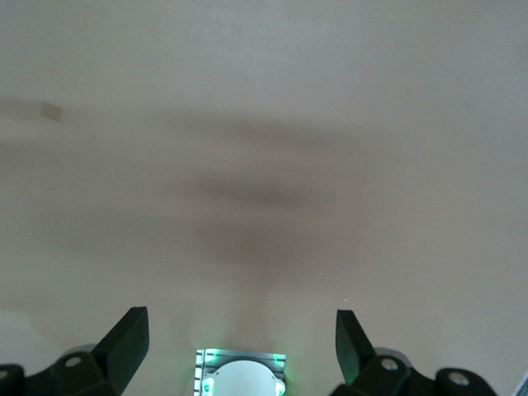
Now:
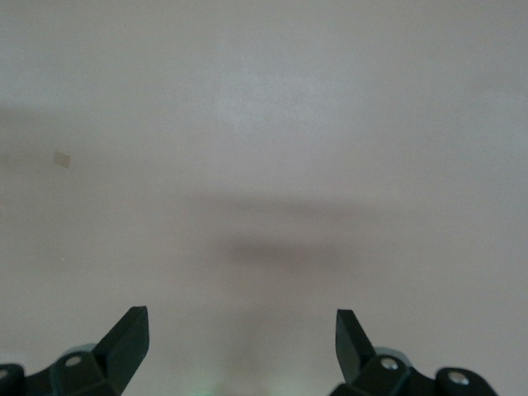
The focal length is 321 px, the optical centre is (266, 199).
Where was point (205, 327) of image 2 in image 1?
[214, 291]
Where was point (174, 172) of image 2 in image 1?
[185, 133]
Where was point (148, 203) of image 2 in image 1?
[155, 166]
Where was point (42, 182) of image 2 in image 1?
[29, 137]
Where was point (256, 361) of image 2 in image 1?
[262, 322]
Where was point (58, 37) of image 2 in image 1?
out of view
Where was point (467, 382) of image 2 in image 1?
on the gripper
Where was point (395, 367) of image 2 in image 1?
on the gripper
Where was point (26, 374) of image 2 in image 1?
on the gripper
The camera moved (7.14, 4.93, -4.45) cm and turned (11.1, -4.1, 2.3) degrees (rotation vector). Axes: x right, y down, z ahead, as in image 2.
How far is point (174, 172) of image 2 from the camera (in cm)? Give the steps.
Match in image 1: (185, 133)
Lens distortion: small
With the camera's turn undone = (185, 133) rotated by (-11.1, 4.1, -2.3) degrees = (209, 199)
Parallax in x = 209 - 174 = 35 px
Pixels from centre = 209 - 266 = -57 px
Depth = (focal length * move right - pixels from centre * move ahead) / parallax = (321 * 7.14 - (-57) * (-4.45)) / 35 = (2291.94 - 253.65) / 35 = 2038.29 / 35 = 58.2 cm
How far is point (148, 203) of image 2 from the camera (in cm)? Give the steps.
Match in image 1: (155, 166)
Lens distortion: small
With the camera's turn undone = (155, 166) rotated by (-11.1, 4.1, -2.3) degrees = (180, 232)
Parallax in x = 180 - 148 = 32 px
Pixels from centre = 180 - 266 = -86 px
Depth = (focal length * move right - pixels from centre * move ahead) / parallax = (321 * 7.14 - (-86) * (-4.45)) / 32 = (2291.94 - 382.7) / 32 = 1909.24 / 32 = 59.7 cm
